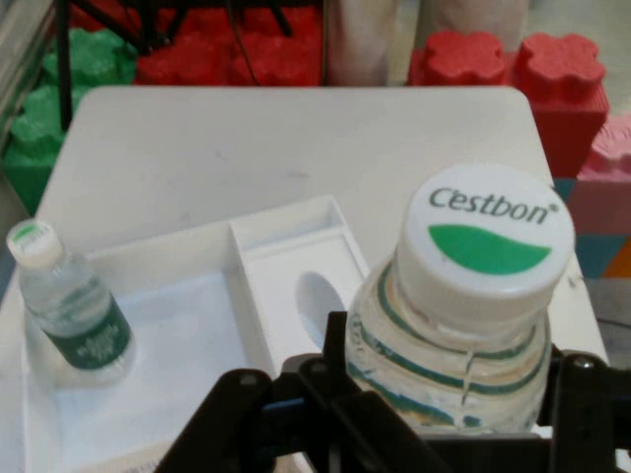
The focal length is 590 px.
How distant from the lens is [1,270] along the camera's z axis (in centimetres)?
100.0

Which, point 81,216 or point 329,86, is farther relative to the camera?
point 329,86

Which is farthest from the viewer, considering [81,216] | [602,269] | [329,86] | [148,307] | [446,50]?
[602,269]

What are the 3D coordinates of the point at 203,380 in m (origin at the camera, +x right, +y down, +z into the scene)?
(-0.104, 0.135, 0.554)

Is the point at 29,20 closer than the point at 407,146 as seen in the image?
No

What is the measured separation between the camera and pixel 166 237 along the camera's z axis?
21.85 inches

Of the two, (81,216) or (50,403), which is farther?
(81,216)

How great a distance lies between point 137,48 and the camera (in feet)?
3.017

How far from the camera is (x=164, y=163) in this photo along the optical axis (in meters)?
0.731

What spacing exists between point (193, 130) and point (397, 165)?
10.39 inches

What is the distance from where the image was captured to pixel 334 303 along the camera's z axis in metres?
0.523

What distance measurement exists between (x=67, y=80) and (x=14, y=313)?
1.167 ft

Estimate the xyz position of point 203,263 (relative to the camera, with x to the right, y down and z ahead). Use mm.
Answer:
(-114, 28, 604)

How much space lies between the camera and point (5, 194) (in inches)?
39.69

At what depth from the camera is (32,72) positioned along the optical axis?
933 millimetres

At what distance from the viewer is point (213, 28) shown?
3.306 ft

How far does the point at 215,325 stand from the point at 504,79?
2.091ft

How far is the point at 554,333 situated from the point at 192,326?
35.1cm

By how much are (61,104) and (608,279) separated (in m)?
1.127

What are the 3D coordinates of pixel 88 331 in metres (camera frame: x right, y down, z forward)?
(-0.181, 0.076, 0.477)

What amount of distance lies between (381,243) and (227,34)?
1.786 ft

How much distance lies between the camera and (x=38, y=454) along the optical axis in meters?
0.449

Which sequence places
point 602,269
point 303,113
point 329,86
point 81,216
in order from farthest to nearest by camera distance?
point 602,269, point 329,86, point 303,113, point 81,216
